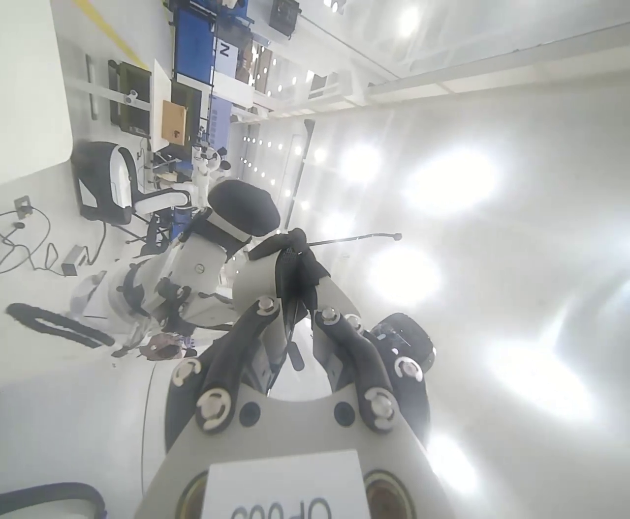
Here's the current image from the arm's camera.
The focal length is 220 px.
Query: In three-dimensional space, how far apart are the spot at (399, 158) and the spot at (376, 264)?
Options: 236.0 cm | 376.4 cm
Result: 236.0 cm
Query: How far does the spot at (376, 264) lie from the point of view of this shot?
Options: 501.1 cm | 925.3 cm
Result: 501.1 cm
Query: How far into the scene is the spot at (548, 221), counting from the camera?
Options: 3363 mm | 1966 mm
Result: 3363 mm
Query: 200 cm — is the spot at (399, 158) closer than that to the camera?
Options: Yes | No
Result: No
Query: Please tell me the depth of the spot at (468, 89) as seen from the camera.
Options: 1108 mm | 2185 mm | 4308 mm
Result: 4308 mm
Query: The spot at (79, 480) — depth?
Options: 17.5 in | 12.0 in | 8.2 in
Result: 12.0 in
